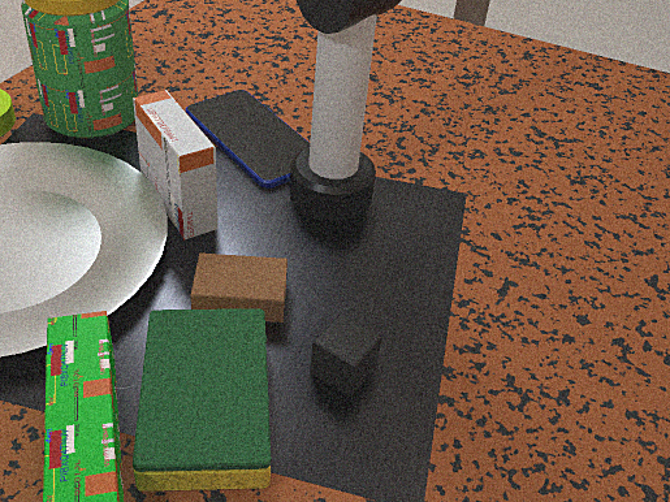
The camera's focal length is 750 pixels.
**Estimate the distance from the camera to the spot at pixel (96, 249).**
54.8 centimetres

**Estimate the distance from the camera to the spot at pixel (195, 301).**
50.2 centimetres

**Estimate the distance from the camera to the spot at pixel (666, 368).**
51.6 centimetres

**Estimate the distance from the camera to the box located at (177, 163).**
52.4 centimetres

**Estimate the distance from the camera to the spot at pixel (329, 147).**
56.5 centimetres

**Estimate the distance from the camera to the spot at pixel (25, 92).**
70.9 centimetres

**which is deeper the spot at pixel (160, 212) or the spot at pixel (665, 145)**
the spot at pixel (665, 145)

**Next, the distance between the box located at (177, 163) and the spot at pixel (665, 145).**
46.3 centimetres

